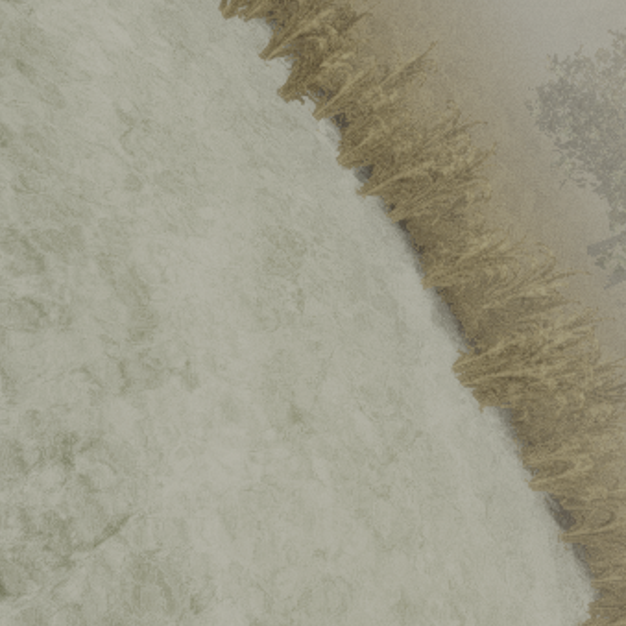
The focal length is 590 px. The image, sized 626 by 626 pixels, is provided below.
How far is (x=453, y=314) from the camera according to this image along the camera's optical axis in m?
11.3

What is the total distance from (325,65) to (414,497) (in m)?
6.32

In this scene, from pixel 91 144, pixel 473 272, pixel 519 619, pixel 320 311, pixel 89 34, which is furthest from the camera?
pixel 473 272

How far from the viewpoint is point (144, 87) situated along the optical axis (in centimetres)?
707

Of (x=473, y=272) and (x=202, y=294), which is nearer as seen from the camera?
(x=202, y=294)

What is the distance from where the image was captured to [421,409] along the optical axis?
367 inches

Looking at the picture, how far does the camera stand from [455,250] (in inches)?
462

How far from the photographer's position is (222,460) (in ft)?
19.2

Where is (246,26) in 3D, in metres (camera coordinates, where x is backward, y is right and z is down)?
(-9.63, -1.15, -4.81)

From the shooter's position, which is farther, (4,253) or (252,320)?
(252,320)

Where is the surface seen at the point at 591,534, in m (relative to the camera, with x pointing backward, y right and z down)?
(-10.67, 4.49, 3.62)

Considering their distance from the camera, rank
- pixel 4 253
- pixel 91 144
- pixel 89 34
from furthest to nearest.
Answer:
pixel 89 34
pixel 91 144
pixel 4 253

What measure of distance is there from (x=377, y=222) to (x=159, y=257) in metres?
5.20

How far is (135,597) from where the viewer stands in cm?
460

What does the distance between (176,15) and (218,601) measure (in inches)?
297

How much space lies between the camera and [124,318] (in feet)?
18.1

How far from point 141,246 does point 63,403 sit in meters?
2.01

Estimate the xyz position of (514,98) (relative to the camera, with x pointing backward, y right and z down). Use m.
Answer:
(-25.11, 8.03, -8.81)

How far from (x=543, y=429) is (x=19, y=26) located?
10.6 meters

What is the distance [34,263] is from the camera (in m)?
4.88

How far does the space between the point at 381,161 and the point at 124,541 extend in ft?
25.2

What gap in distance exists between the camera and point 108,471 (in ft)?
15.7
